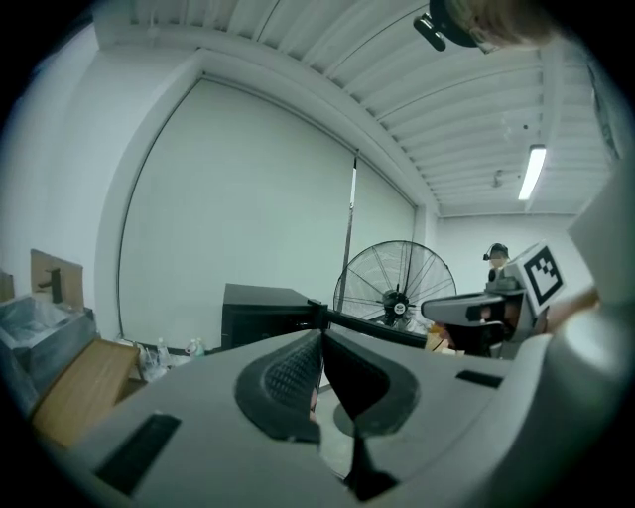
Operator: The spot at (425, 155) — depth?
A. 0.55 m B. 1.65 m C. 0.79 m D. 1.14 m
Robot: B.
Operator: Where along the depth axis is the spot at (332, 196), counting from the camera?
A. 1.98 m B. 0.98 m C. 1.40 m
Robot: C.
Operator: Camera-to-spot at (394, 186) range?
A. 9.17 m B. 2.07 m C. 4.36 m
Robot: B.
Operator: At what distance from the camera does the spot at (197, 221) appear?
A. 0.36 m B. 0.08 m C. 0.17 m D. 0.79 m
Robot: D.
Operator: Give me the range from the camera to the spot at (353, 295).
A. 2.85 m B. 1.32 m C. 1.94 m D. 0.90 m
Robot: D.
